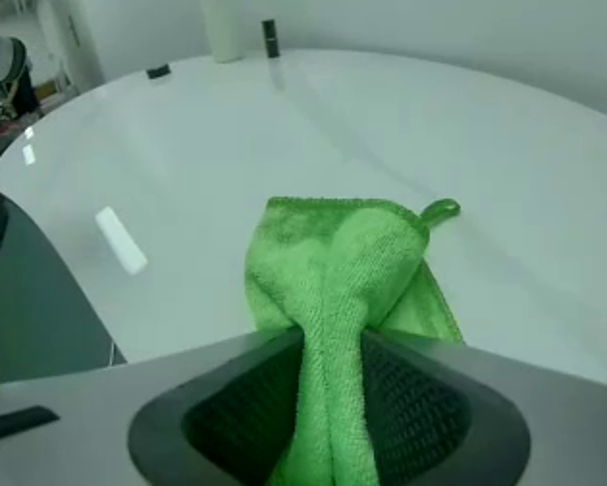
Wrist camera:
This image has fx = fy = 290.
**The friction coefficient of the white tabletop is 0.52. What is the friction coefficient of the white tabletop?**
0.52

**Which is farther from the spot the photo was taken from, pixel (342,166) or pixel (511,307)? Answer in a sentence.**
The more distant is pixel (342,166).

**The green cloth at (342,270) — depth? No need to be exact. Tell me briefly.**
117 mm.

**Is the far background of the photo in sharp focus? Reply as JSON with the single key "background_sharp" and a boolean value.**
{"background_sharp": false}

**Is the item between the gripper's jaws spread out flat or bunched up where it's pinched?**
It is bunched up where the jaws pinch it.

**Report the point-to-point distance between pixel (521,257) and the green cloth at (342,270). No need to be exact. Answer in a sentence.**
It's about 108 mm.

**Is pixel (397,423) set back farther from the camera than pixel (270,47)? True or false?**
False.

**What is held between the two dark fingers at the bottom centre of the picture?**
A green cloth

